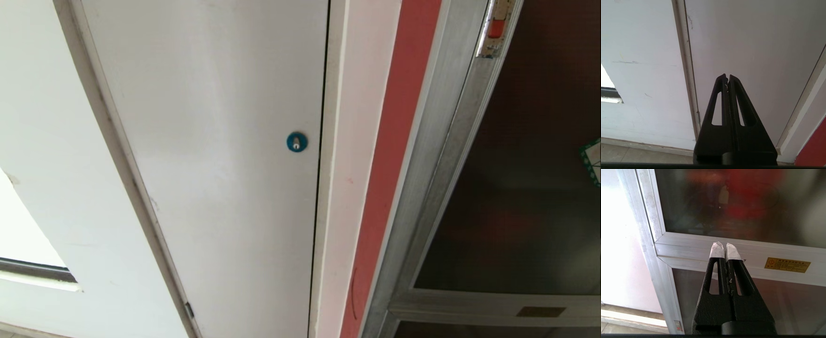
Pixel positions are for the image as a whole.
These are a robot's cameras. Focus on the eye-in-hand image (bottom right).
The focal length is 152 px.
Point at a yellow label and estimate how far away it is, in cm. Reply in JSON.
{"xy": [787, 264], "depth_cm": 32.2}
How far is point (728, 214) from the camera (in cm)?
28.3
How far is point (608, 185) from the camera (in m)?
0.498
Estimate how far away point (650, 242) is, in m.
0.335
